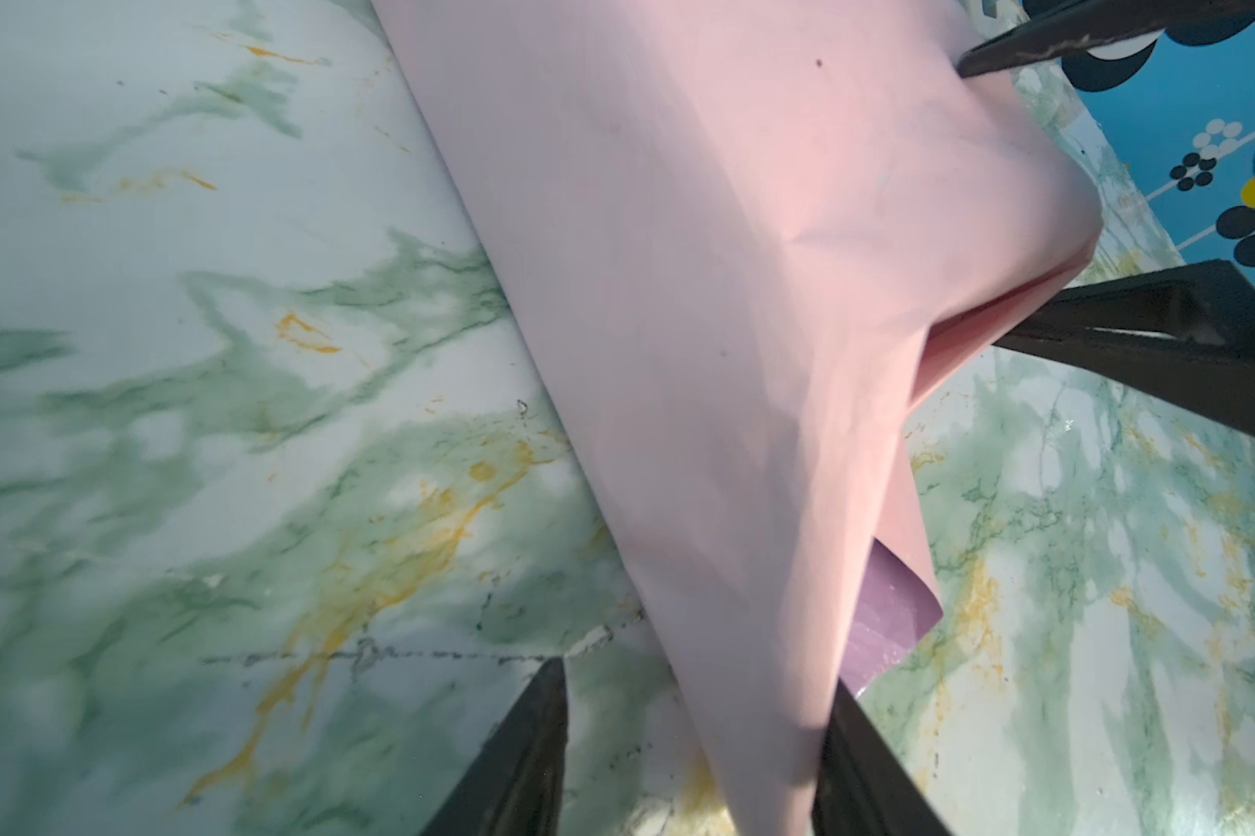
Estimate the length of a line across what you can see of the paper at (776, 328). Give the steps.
Real size ≈ 14.2 cm
Edge pixels: (563, 422), (1093, 189)
Apparent size = √((1093 − 563)² + (422 − 189)²) = 579 px
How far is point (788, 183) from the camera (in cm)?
7.7
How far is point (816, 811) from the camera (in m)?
0.081
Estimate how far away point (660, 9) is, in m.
0.083
